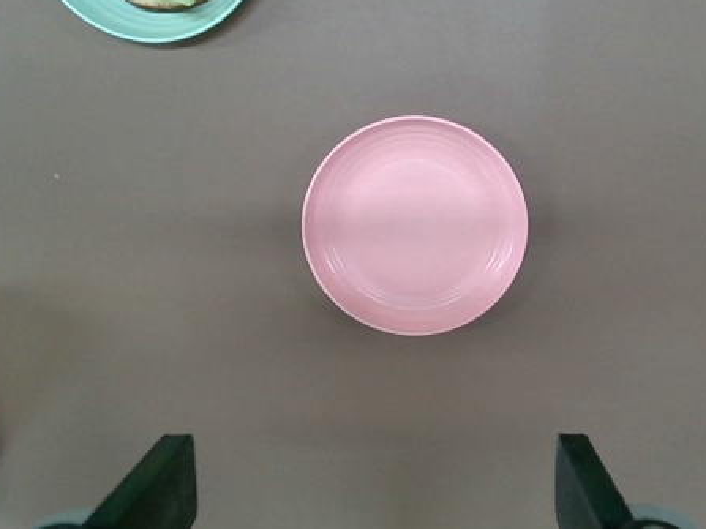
<question>Quick check: fingertips to the pink plate at pixel (416, 206), along the approach axis, how far? Spell it out.</question>
<answer>sixteen inches</answer>
<question>Should the hand be moved left or right to match up with the pink plate at pixel (416, 206)?</question>
<answer>right</answer>
